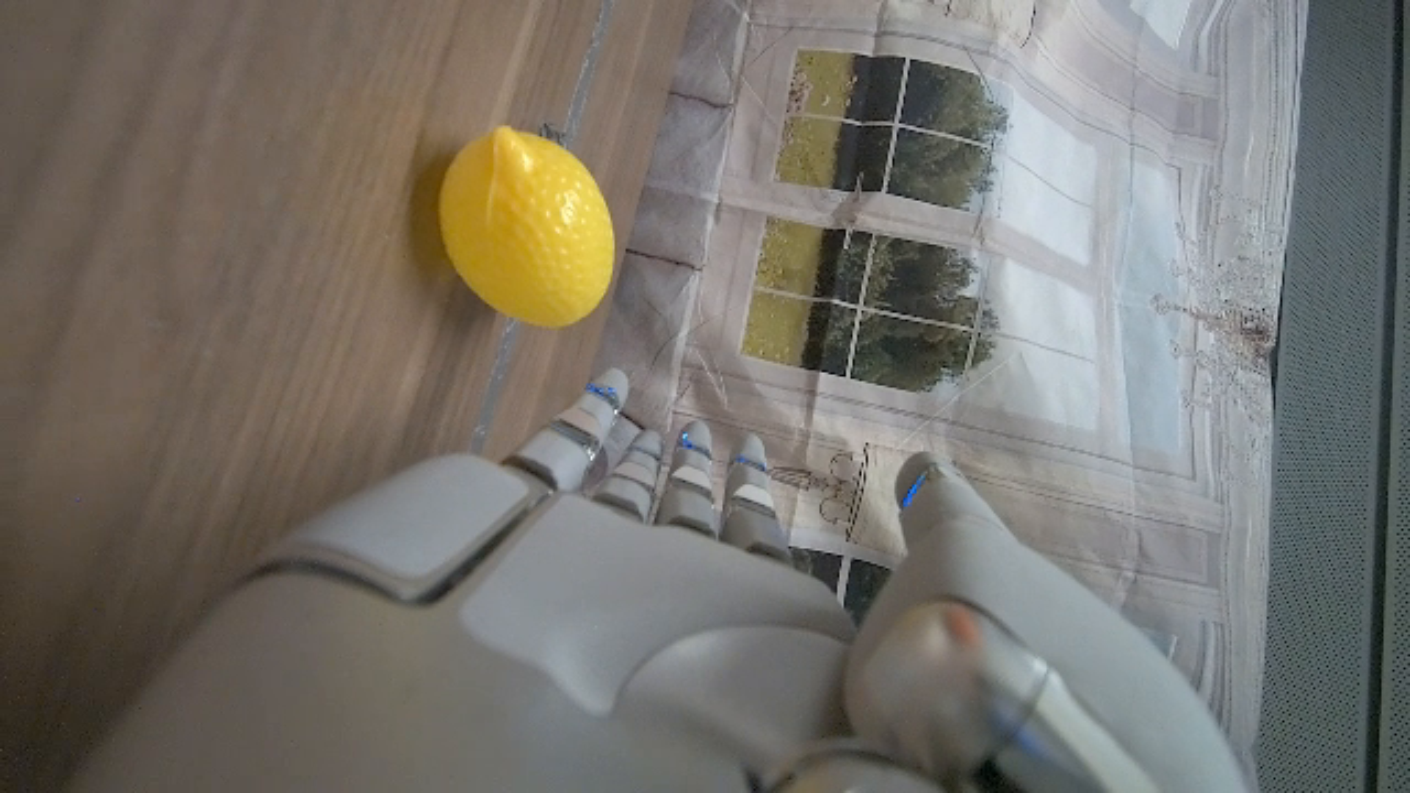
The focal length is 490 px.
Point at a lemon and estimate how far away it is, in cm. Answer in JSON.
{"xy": [525, 225], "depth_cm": 15.6}
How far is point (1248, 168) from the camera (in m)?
0.646
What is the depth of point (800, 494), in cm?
55.1
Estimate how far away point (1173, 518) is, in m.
0.548
